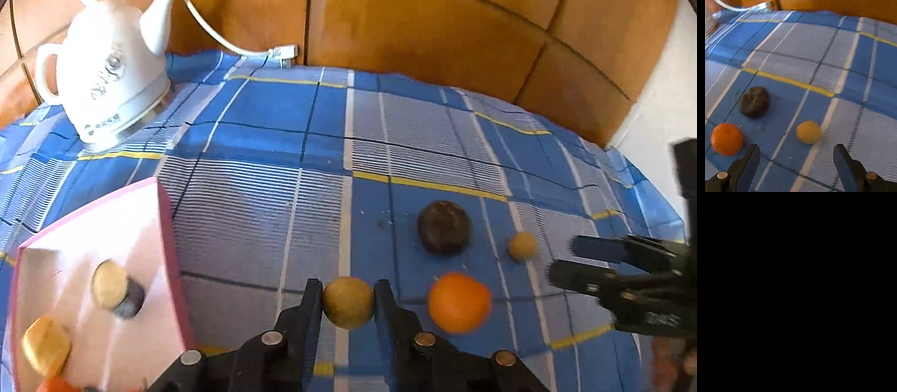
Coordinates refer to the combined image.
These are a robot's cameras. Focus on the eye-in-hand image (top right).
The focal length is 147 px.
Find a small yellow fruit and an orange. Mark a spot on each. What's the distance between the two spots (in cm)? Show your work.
Small yellow fruit: pixel (808, 132), depth ≈ 15.4 cm
Orange: pixel (727, 139), depth ≈ 15.1 cm
Offset in the image plane ≈ 9.2 cm
Depth offset = 15.4 - 15.1 = 0.3 cm
Total distance = √(offset in the image plane² + depth offset²) = √(9.2² + 0.3²) = 9.2 cm
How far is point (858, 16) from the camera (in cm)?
27.5
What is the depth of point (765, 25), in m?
0.30
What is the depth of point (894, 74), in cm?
18.4
